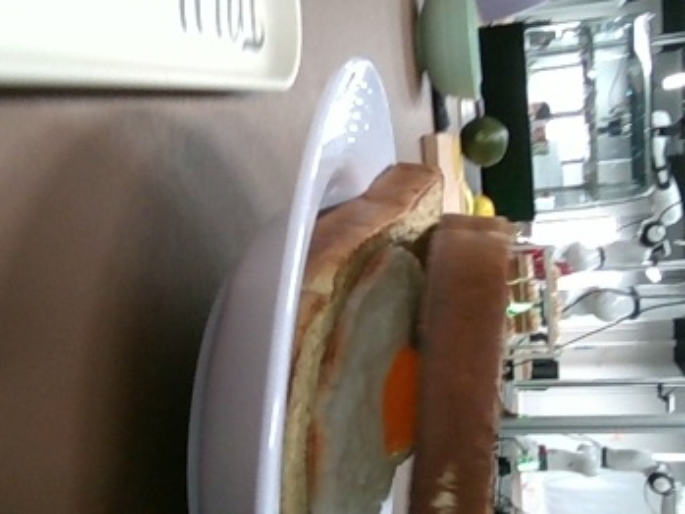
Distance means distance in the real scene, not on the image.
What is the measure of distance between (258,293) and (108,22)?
7.5 centimetres

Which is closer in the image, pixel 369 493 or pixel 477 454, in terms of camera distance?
pixel 477 454

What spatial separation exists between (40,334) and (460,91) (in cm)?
73.5

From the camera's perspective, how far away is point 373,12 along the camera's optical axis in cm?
57.0

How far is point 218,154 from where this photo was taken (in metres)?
0.251

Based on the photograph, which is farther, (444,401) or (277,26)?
(277,26)

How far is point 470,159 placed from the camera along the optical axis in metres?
1.061

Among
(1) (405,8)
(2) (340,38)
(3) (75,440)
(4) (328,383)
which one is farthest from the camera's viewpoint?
(1) (405,8)

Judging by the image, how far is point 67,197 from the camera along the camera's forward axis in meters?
0.164

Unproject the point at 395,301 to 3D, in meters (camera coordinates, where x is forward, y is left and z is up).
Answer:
(0.202, -0.014, -0.012)

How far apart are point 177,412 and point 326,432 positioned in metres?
0.044

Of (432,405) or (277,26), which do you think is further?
(277,26)

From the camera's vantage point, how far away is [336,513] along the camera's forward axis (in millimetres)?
197

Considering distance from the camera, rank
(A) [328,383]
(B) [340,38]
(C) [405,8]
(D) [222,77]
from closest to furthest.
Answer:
(A) [328,383] < (D) [222,77] < (B) [340,38] < (C) [405,8]

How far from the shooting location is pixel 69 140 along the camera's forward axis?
16.7 centimetres

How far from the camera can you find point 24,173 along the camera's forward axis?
0.150m

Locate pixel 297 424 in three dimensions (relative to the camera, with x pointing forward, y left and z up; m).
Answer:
(0.181, 0.011, -0.041)

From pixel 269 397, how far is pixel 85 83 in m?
0.079

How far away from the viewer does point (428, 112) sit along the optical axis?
2.918ft

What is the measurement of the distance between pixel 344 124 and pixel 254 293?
64mm

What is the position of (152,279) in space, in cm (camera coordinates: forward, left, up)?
(19.9, 5.0, -0.6)

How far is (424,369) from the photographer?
0.573 feet

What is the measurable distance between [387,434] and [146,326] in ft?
0.226
